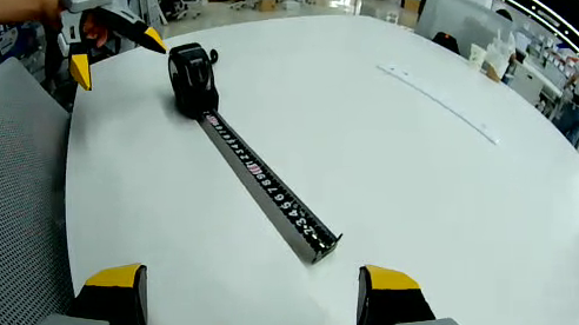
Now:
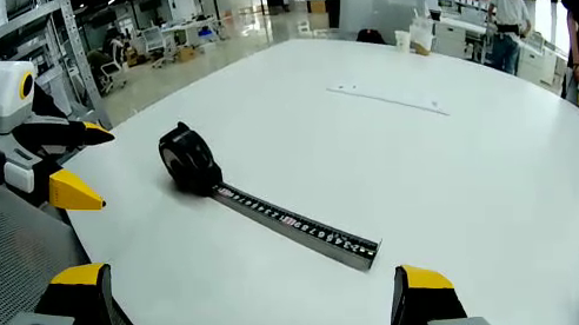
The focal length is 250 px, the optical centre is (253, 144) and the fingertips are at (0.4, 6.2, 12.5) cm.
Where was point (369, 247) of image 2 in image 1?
[325, 237]
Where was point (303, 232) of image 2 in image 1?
[261, 187]
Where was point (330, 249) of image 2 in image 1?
[280, 218]
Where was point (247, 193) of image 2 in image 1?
[231, 128]
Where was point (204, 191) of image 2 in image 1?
[193, 113]
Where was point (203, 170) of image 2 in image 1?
[197, 89]
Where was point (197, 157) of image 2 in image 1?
[193, 72]
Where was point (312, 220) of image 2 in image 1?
[278, 178]
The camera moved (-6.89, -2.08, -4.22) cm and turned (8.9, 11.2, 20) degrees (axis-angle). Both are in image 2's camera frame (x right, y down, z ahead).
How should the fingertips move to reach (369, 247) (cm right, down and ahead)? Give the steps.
Same point in image 1: (325, 237)
Lens distortion: too large to triangulate
Estimated depth: about 21.1 cm
Right of the camera: about 11.5 cm
Down from the camera: about 10.0 cm
Offset = (right, down, depth) - fingertips = (11.5, 10.0, 21.1) - (0.4, 6.2, 12.5) = (11.1, 3.8, 8.6) cm
Would closing now pinch that exact spot? no
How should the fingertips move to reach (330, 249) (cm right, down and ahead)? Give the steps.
Same point in image 1: (280, 218)
Lens distortion: too large to triangulate
Estimated depth: about 22.5 cm
Right of the camera: about 7.7 cm
Down from the camera: about 10.4 cm
Offset = (right, down, depth) - fingertips = (7.7, 10.4, 22.5) - (0.4, 6.2, 12.5) = (7.3, 4.2, 10.0) cm
Would closing now pinch that exact spot? no
